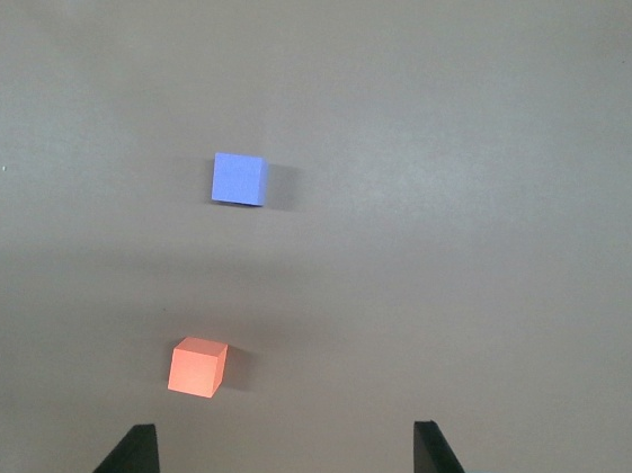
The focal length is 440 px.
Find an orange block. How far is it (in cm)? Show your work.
Position in the image: (197, 359)
Endpoints: (192, 393), (203, 339)
Size in the image = sqrt((203 - 192)^2 + (393 - 339)^2) = 55 px
Actual size ≈ 7.8 cm
Distance = focal length * actual size / size in the image = 440 * 7.8 / 55 = 62.4 cm
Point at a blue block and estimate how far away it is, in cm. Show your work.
Position in the image: (240, 175)
Endpoints: (213, 176), (265, 182)
Size in the image = sqrt((265 - 213)^2 + (182 - 176)^2) = 52 px
Actual size ≈ 6.7 cm
Distance = focal length * actual size / size in the image = 440 * 6.7 / 52 = 56.7 cm
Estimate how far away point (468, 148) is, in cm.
59.2
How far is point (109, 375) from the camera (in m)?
0.666
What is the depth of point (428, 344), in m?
0.637
